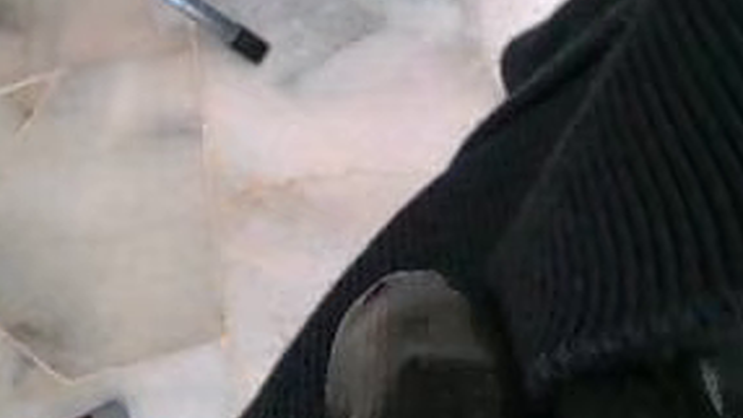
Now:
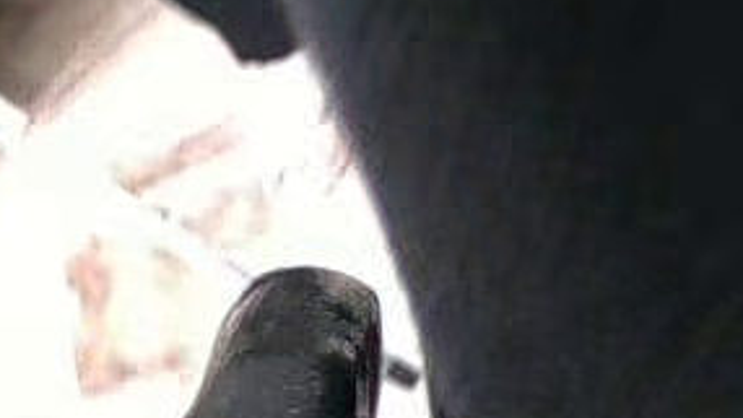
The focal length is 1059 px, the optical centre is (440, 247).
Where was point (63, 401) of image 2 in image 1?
out of view
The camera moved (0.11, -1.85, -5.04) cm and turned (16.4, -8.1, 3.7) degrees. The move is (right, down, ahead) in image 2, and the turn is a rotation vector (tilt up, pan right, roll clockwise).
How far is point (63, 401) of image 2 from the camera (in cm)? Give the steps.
Same point in image 1: out of view, so can't triangulate
Depth ≈ 121.6 cm
